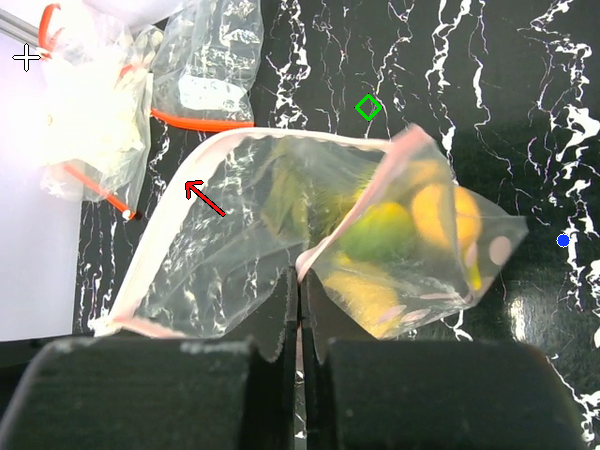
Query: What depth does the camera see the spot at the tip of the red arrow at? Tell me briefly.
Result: The camera is 195 mm from the spot at the tip of the red arrow.
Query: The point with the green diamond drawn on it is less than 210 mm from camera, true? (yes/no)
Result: no
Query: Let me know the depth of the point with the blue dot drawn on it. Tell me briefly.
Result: That's 357 mm.
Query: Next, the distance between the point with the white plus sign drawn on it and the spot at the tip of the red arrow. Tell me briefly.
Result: ~782 mm
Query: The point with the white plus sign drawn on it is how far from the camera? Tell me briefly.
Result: 720 mm, roughly.
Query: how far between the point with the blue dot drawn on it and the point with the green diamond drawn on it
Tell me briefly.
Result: 268 mm
